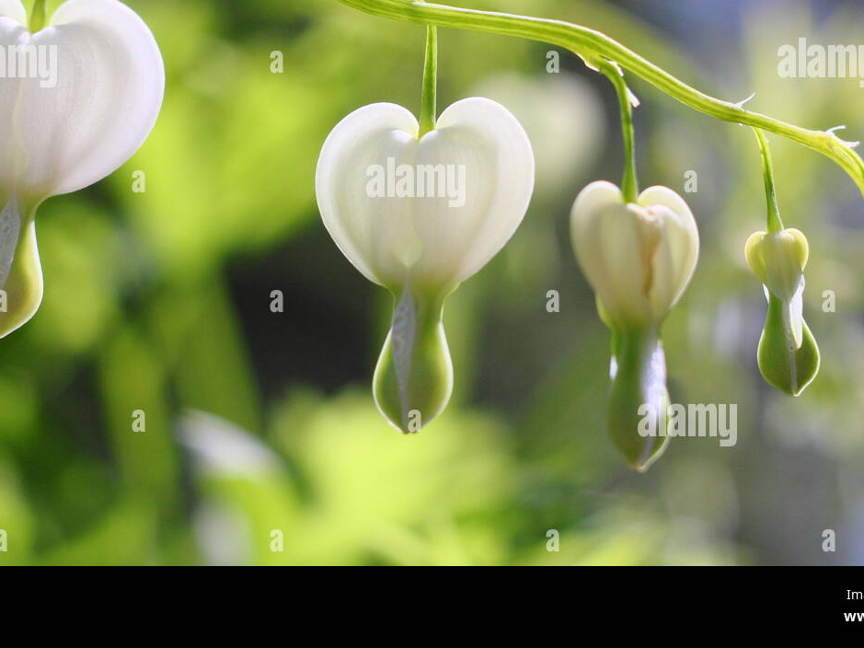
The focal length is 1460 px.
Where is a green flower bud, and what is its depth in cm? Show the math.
Pixel: (783, 309)
Edge pixels: (775, 230), (793, 395)
Size in the image = √((793 - 775)² + (395 - 230)²) = 166 px
Physical size ≈ 1.4 cm
Distance from the camera = focal length · physical size / size in the image = 1460 · 1.4 / 166 = 12.3 cm
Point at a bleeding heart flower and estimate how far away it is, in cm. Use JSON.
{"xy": [24, 118], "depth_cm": 11.8}
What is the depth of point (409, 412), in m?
0.114
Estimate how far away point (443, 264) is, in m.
0.121
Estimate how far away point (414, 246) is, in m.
0.121
